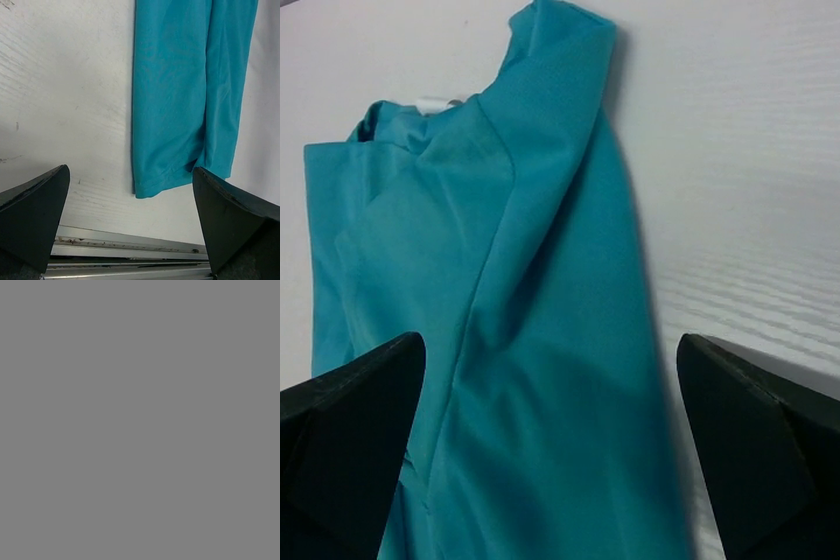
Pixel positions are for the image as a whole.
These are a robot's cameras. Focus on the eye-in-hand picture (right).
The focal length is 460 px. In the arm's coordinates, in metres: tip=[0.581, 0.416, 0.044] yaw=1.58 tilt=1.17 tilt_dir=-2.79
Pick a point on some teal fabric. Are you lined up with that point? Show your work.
Teal fabric: at (521, 293)
Going straight down, the gripper lands at: (581, 339)
Gap right in the image ≈ -0.024 m
Gap up in the image ≈ 0.018 m
Image right, in the arm's axes = (cos(yaw), sin(yaw)) = (cos(1.58), sin(1.58)) = (-0.009, 1.000)
Image up, in the arm's axes = (-sin(yaw), cos(yaw)) = (-1.000, -0.009)
Move = gap right * image right + gap up * image up = -0.024 * (-0.009, 1.000) + 0.018 * (-1.000, -0.009) = (-0.018, -0.024) m
Target = tip + move = (0.581, 0.416) + (-0.018, -0.024) = (0.563, 0.392) m
Distance to move = sqrt((-0.018)^2 + (-0.024)^2) = 0.030 m
Lined up (within 0.02 m)? 0.030 >= 0.02, so no
